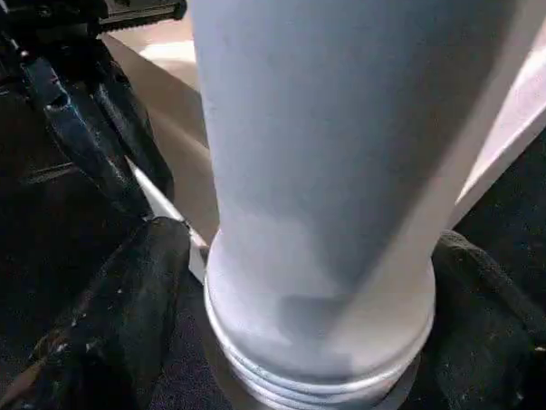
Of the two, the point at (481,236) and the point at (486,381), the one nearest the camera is the point at (486,381).
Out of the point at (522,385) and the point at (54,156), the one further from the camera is the point at (54,156).
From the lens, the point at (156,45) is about 26.5 centimetres away.
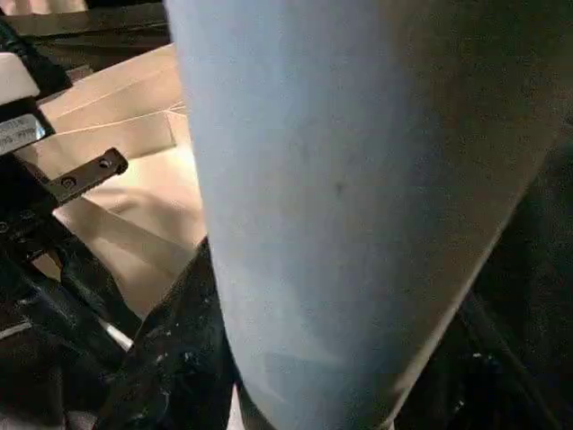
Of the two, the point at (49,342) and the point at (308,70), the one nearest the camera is the point at (308,70).
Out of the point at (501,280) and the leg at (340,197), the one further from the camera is the point at (501,280).
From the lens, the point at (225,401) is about 7.3 centimetres away.
